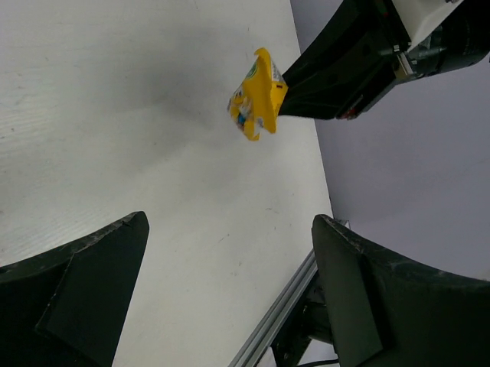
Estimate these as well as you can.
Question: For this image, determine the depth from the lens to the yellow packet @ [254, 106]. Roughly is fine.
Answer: 24 centimeters.

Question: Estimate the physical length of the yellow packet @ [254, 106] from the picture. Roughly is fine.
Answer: 6 centimeters.

